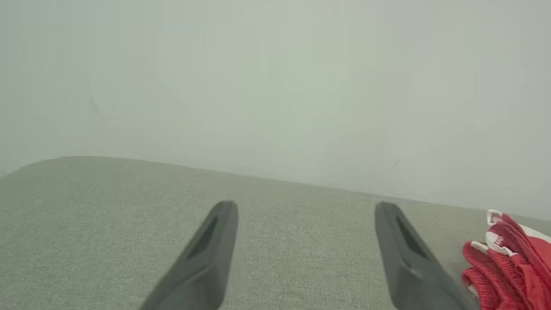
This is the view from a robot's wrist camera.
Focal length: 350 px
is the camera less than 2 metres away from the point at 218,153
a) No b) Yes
b
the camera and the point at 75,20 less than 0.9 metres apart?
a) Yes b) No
a
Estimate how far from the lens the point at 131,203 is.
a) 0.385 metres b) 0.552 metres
a
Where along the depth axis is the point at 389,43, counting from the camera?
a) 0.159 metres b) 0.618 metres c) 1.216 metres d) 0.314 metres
b
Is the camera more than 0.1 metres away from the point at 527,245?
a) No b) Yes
b
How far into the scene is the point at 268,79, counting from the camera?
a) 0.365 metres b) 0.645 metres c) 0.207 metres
b
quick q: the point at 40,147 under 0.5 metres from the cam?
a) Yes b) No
b
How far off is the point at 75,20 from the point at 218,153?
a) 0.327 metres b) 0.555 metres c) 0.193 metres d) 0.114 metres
a
